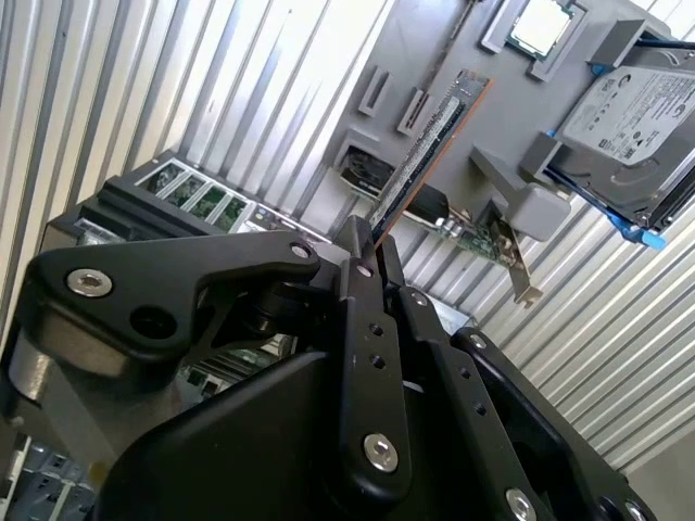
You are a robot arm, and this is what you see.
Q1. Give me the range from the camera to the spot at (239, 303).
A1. 3.9 inches

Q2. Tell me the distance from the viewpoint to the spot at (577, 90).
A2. 13.8 inches

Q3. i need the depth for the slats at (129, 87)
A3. 14.4 inches

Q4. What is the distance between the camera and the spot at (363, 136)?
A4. 14.6 inches

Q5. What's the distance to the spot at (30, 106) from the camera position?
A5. 14.9 inches

